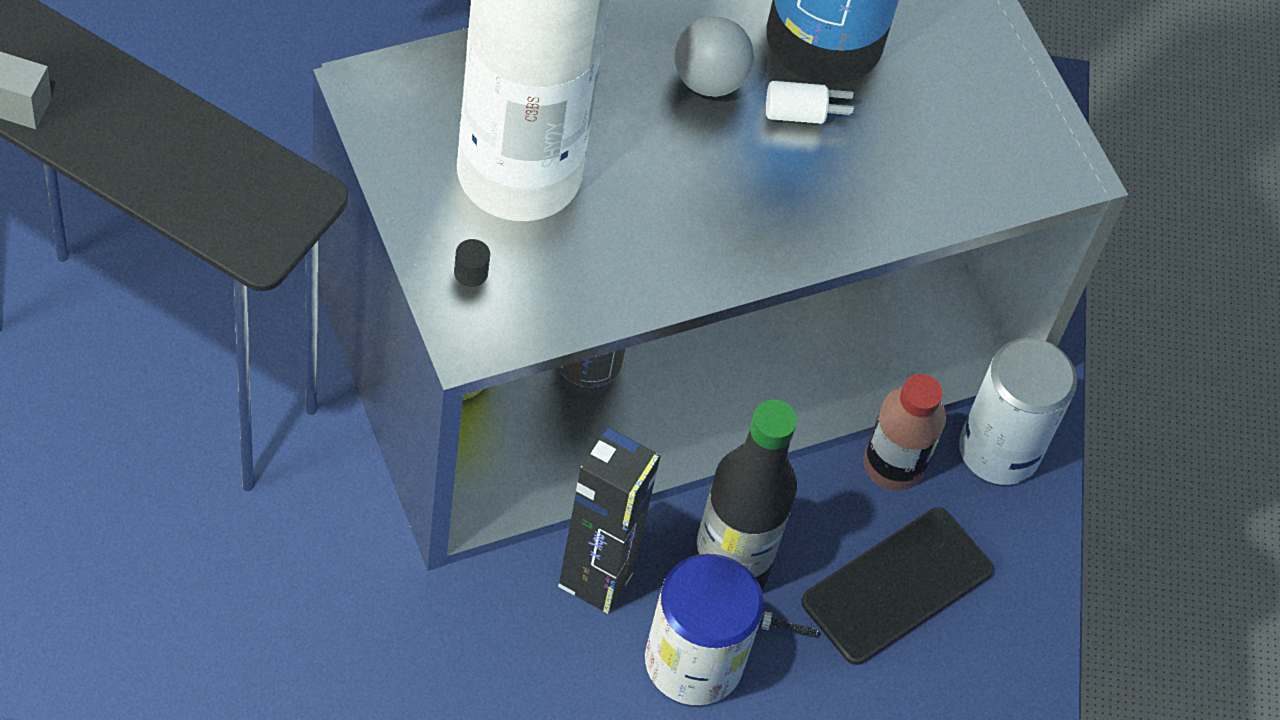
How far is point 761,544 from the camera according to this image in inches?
76.15

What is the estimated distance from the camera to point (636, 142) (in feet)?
6.205

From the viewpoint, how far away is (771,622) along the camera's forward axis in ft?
6.563

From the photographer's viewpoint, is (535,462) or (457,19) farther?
(457,19)

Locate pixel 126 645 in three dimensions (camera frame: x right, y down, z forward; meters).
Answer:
(-0.375, 0.208, 1.945)

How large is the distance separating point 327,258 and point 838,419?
41.7cm

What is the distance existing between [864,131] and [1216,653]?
1.097 meters

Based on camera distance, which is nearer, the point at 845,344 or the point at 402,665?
the point at 402,665

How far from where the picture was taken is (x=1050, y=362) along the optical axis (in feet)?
6.599

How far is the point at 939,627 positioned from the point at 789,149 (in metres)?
0.392

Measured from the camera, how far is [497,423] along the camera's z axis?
2056 mm

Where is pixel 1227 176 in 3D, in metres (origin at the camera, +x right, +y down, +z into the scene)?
(0.689, -0.215, 3.126)

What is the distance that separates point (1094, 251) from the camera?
77.66 inches

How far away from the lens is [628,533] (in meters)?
1.897

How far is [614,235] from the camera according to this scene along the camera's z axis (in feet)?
6.065

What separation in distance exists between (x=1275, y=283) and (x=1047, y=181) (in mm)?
1223

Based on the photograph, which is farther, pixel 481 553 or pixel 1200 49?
pixel 1200 49
